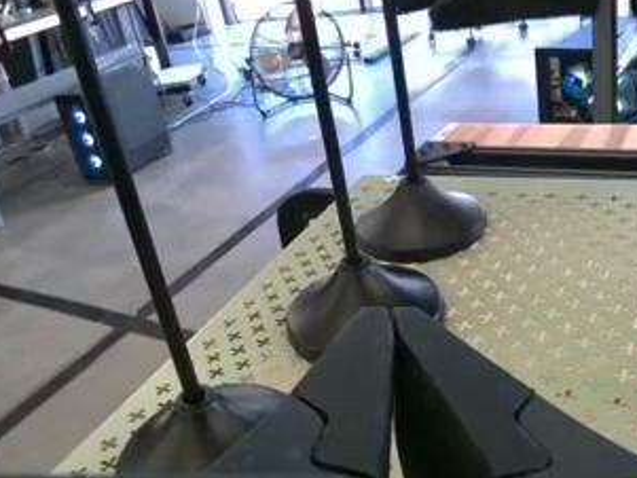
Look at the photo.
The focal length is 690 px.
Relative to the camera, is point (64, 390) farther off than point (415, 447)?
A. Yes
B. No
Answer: A
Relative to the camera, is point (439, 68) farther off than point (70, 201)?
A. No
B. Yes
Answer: B
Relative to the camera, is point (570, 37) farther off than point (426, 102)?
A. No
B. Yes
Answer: A
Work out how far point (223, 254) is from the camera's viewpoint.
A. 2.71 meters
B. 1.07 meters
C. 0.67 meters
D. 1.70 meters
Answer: A
